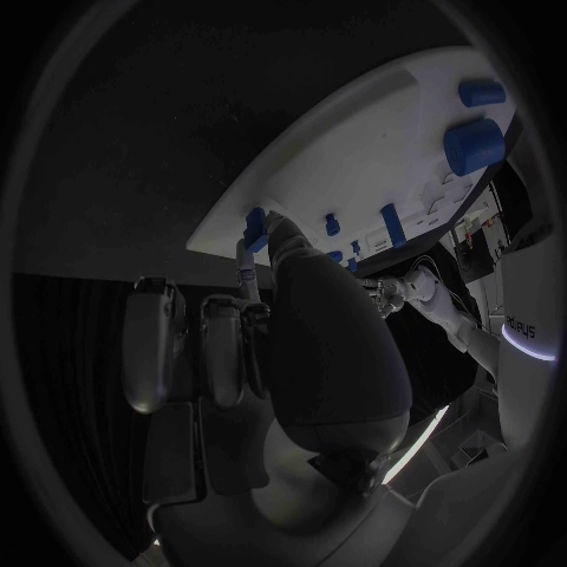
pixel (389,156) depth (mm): 82
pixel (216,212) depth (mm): 126
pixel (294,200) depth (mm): 116
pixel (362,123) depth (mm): 62
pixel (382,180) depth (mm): 105
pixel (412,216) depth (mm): 200
